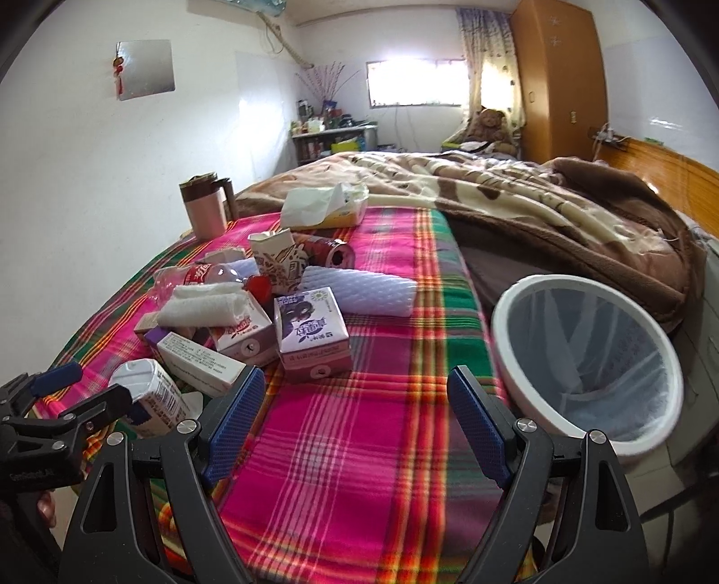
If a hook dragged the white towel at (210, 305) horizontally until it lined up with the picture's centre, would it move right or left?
right

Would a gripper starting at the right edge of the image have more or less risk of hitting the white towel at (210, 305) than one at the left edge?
less

